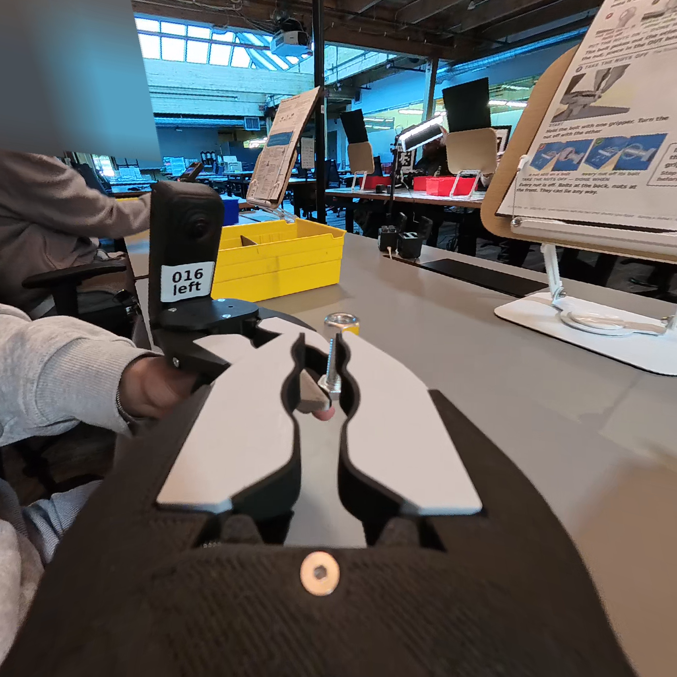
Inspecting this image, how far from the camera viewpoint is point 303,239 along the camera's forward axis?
56.6cm

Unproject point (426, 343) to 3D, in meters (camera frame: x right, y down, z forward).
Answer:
(0.119, 0.009, 0.443)

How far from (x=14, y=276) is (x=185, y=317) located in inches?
37.50

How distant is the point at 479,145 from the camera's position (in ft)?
6.381

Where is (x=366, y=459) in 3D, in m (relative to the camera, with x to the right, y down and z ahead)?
(0.006, 0.028, 0.073)

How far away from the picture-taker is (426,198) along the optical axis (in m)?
2.182

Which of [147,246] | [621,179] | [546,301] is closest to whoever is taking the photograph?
[621,179]

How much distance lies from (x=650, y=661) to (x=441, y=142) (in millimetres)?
3116

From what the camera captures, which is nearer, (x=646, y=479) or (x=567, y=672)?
(x=567, y=672)

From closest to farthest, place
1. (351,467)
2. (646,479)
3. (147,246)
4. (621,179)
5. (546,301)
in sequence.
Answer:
(351,467)
(646,479)
(621,179)
(546,301)
(147,246)

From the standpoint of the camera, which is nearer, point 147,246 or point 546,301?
point 546,301

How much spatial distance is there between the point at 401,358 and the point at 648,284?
2.438 metres

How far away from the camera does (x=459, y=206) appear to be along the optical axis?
86.31 inches

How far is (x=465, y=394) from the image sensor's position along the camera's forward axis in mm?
343

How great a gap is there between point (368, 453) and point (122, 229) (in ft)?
3.721

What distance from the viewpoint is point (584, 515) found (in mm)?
225

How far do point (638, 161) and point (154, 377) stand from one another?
0.517 metres

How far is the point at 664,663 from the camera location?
0.156m

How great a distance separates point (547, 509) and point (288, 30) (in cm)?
701.4

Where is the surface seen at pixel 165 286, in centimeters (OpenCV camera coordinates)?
(-12.3, -3.6, 22.3)

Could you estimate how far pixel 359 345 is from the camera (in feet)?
0.387

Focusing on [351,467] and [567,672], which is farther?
[351,467]

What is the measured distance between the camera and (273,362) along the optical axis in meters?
0.105
